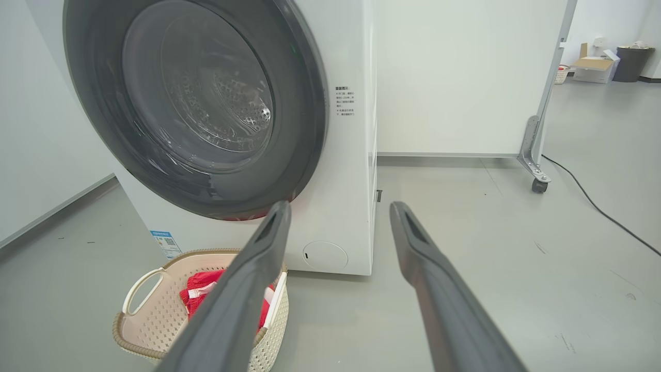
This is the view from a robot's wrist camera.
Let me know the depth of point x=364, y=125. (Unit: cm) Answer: 40.4 cm.
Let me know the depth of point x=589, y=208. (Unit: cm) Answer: 78.5 cm.
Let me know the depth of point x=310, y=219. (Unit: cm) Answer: 53.0 cm.
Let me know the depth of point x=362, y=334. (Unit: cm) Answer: 51.9 cm.
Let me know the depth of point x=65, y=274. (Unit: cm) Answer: 73.1 cm.
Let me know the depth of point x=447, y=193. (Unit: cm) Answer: 92.3 cm.
